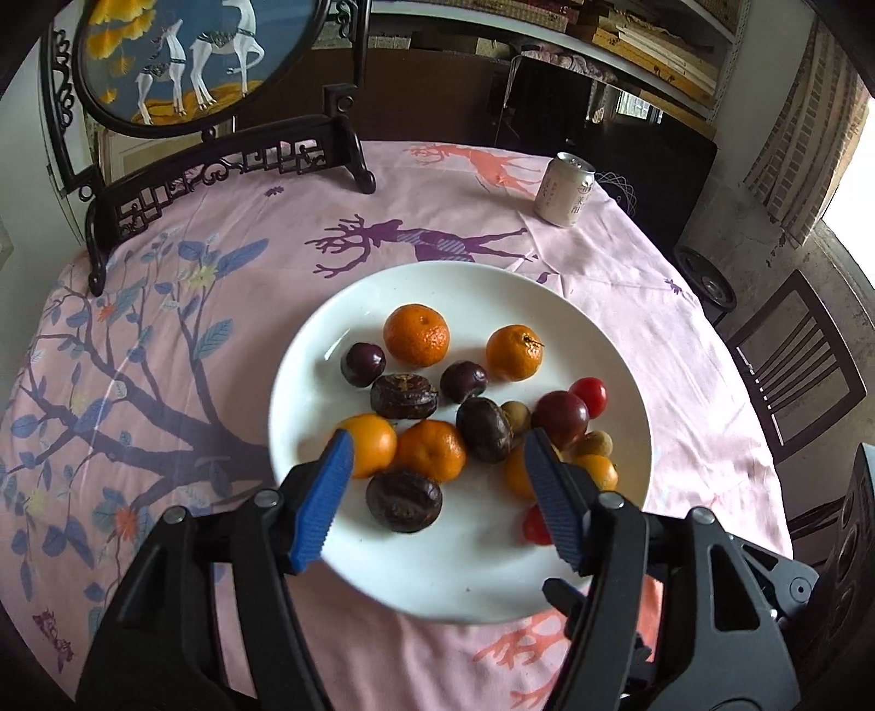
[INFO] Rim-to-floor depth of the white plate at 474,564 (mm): 30
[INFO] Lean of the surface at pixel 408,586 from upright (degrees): 35
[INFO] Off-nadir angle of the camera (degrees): 35
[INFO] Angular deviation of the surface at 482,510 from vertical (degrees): 90
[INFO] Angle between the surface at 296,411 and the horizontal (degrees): 50
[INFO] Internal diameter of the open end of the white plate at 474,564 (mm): 242
